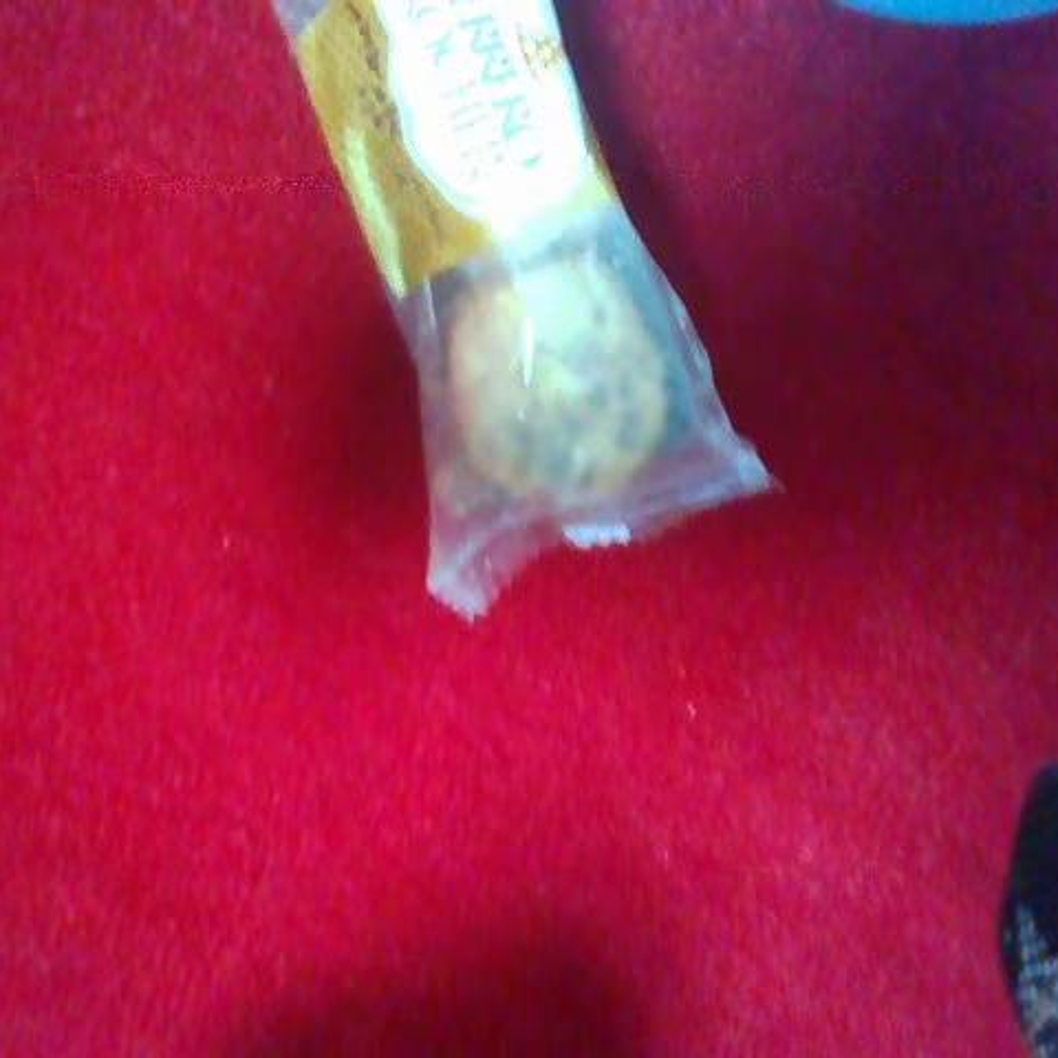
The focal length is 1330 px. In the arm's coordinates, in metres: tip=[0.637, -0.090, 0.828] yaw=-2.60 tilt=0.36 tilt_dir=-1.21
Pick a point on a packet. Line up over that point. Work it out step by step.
Packet: pixel (521, 289)
Going straight down, the gripper lands at: (413, 690)
Gap right in the image ≈ 0.013 m
Gap up in the image ≈ 0.061 m
Image right, in the arm's axes = (cos(yaw), sin(yaw)) = (cos(-2.60), sin(-2.60)) = (-0.857, -0.516)
Image up, in the arm's axes = (-sin(yaw), cos(yaw)) = (0.516, -0.857)
Move = gap right × image right + gap up × image up = 0.013 × (-0.857, -0.516) + 0.061 × (0.516, -0.857) = (0.020, -0.059) m
Goal = tip + move = (0.637, -0.090) + (0.020, -0.059) = (0.657, -0.149) m
Length of the move = √(0.020² + (-0.059)²) = 0.062 m
Lined up before moving (within 0.02 m)? 0.062 ≥ 0.02, so no
